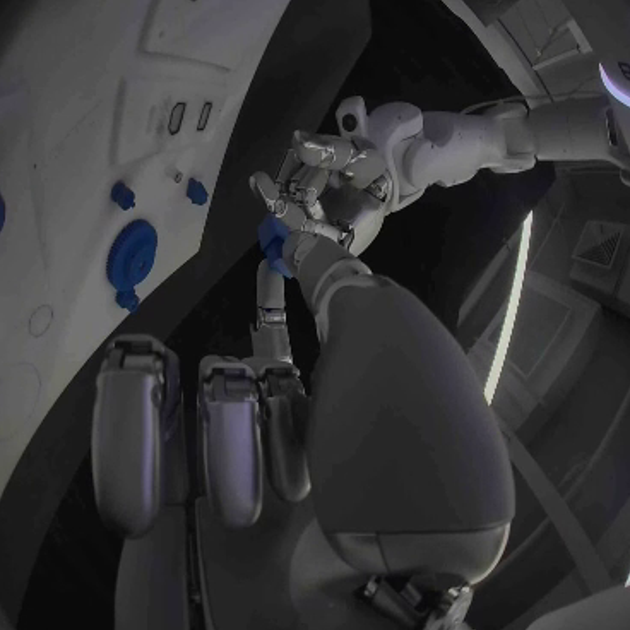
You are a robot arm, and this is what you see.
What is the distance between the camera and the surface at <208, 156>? The surface at <208, 156> appears at a camera distance of 0.236 meters.
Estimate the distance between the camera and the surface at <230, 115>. The surface at <230, 115> lies at roughly 0.225 meters from the camera.
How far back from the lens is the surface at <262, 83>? The distance between the lens and the surface at <262, 83> is 0.241 meters.
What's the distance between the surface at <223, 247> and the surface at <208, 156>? A string stretched from the surface at <223, 247> to the surface at <208, 156> would measure 0.255 meters.
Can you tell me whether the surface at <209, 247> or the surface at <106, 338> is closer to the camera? The nearer to the camera, of the surface at <209, 247> and the surface at <106, 338>, is the surface at <106, 338>.
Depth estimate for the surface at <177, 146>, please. In this image, the depth of the surface at <177, 146> is roughly 0.168 meters.
